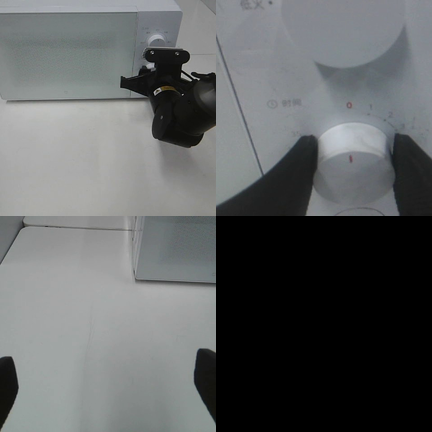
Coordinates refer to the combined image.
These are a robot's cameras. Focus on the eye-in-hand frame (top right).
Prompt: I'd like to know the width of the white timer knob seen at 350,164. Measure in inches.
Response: 1.1 in.

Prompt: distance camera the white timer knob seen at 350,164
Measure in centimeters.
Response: 11.4 cm.

